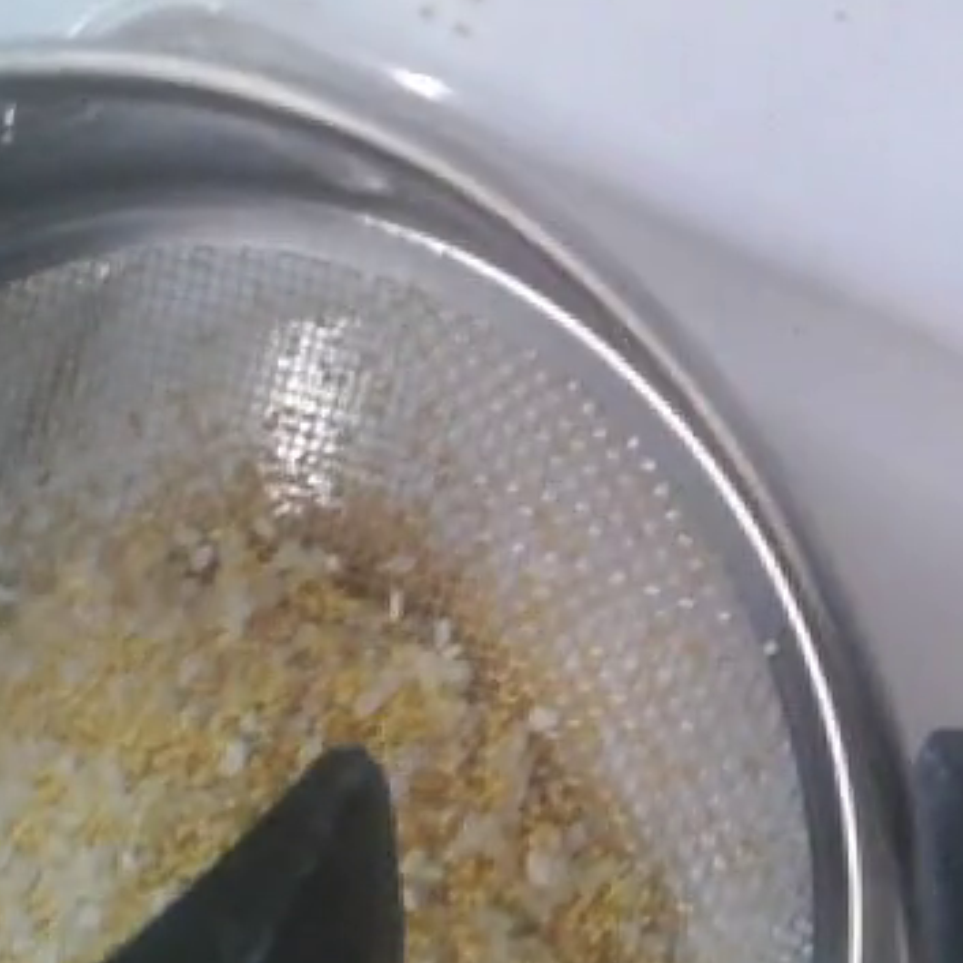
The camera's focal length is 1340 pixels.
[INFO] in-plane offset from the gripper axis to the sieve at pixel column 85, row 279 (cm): 8.0 to the left / 3.3 up
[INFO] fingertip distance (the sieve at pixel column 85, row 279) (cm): 13.1
